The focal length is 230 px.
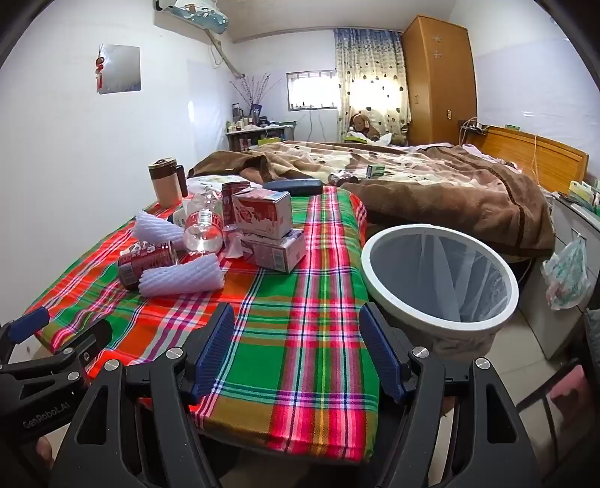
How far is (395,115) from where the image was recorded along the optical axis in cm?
221.3

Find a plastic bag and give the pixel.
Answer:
(566, 278)

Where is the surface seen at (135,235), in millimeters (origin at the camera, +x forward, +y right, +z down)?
(277, -229, -20)

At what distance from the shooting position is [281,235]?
282 millimetres

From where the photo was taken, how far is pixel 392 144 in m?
2.313

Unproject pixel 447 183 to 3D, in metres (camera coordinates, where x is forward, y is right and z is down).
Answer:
(0.724, 0.592, -0.255)

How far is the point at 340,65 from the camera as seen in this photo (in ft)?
6.713

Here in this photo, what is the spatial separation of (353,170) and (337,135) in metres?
1.828

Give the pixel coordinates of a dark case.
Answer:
(294, 187)

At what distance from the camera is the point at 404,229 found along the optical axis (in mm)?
358

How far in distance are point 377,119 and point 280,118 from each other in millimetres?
1192

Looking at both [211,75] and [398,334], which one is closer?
[398,334]

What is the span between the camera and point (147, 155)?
1.311 metres

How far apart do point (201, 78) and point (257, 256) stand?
2374 mm

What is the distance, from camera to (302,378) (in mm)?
160

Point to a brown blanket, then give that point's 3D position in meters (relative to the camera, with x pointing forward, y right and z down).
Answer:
[431,188], at (0.684, 0.480, -0.213)

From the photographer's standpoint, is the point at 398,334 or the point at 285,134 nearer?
the point at 398,334

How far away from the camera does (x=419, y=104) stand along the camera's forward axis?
5.855 ft

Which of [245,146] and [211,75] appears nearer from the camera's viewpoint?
[211,75]

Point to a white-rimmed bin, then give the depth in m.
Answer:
(438, 278), 0.366 m

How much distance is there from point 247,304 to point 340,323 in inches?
3.84
